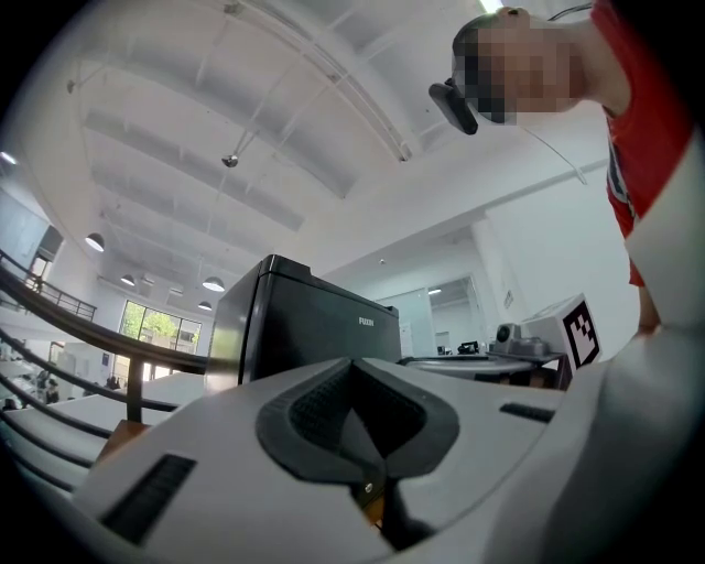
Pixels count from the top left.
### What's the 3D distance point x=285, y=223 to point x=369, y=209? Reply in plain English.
As the crow flies, point x=285, y=223 to point x=369, y=209 is 2.15 metres.

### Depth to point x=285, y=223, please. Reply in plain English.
Looking through the camera, point x=285, y=223 is about 3.51 metres away.

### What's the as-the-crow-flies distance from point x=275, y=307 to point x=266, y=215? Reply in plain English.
The straight-line distance between point x=275, y=307 and point x=266, y=215 is 3.80 metres.

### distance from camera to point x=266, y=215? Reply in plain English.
The camera sees point x=266, y=215 at a depth of 3.23 metres.

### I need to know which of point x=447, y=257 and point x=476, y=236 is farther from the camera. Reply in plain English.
For point x=447, y=257 versus point x=476, y=236, the deeper object is point x=447, y=257.

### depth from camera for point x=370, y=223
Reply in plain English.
In camera coordinates, point x=370, y=223 has a depth of 2.20 metres.

